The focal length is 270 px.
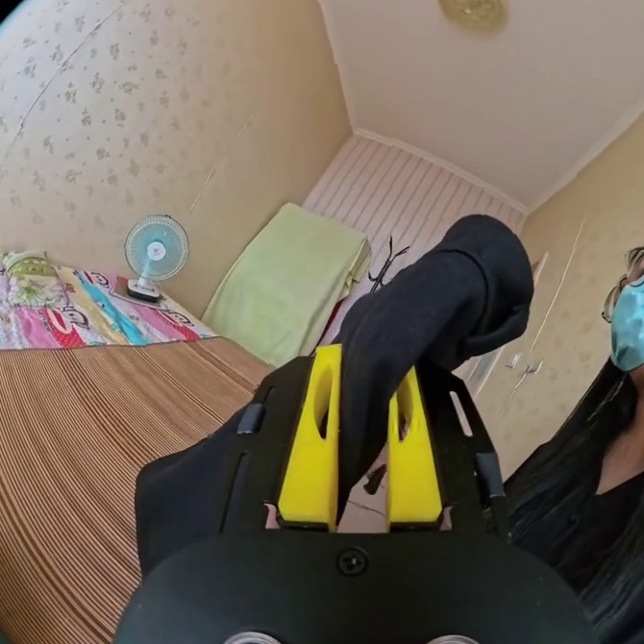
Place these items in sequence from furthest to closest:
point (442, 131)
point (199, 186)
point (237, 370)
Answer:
point (442, 131)
point (199, 186)
point (237, 370)

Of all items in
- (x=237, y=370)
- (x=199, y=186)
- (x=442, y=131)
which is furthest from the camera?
(x=442, y=131)

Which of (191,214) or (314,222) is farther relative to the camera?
(314,222)

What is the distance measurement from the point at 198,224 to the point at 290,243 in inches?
39.14

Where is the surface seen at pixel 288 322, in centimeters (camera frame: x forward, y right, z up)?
(269.0, -32.8, -0.2)

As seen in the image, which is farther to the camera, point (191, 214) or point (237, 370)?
point (191, 214)

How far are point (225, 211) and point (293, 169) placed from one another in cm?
98.5

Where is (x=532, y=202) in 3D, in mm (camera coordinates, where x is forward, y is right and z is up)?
(2564, 2541, 1591)

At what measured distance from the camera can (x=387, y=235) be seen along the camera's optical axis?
3078 mm

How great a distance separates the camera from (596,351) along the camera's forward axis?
2.266 ft

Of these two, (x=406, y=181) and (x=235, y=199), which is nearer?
(x=235, y=199)

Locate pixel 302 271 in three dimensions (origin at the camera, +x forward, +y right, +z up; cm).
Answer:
(274.5, -20.4, 50.8)

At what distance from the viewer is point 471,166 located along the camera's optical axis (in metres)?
2.79

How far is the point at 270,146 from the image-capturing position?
7.619 ft

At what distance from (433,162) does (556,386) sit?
325.0 centimetres

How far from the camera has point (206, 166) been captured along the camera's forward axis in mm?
1890

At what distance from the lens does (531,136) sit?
1814mm

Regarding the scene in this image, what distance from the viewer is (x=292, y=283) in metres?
2.74

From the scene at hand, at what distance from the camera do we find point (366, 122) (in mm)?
3083

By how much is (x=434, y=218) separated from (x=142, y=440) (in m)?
3.35

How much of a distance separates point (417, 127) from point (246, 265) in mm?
2592

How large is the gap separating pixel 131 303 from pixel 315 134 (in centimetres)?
257.3

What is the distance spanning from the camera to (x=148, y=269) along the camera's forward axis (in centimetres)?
157.4
